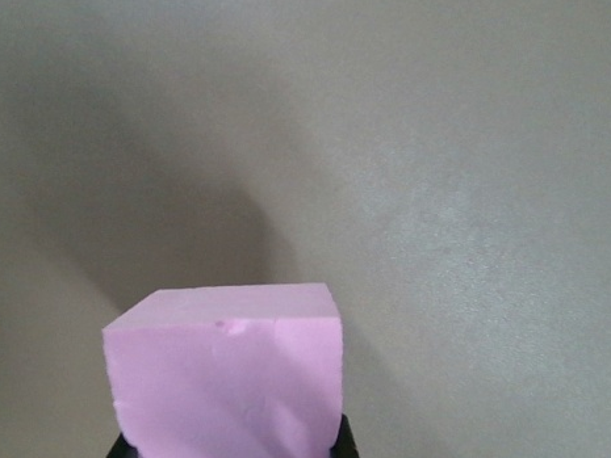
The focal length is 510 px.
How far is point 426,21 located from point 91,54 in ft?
0.48

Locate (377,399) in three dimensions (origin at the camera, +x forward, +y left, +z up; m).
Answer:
(0.249, -0.035, -0.084)

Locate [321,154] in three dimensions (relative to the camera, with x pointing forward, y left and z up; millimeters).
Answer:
(231, -7, 33)

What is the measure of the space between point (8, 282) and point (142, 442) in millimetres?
150

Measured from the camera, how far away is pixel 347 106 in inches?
8.98

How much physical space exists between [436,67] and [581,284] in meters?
0.12

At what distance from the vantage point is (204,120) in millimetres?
228

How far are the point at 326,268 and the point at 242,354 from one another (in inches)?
4.62

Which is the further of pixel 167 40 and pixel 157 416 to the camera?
pixel 167 40

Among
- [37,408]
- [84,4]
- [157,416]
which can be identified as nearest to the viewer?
[157,416]

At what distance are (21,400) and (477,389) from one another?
0.23 meters

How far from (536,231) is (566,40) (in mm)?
82

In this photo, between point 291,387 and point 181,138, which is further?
point 181,138

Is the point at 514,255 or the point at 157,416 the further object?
the point at 514,255

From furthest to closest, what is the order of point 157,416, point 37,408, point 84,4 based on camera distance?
1. point 37,408
2. point 84,4
3. point 157,416

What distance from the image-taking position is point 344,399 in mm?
249

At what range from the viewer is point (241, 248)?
237 millimetres

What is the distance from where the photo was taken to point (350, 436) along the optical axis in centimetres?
14.0

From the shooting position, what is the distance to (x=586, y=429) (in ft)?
0.83

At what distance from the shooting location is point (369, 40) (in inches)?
8.81

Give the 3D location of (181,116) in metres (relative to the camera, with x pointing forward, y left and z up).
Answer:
(0.228, 0.056, 0.051)

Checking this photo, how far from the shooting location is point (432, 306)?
0.795 ft

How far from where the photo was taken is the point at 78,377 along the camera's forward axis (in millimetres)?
246
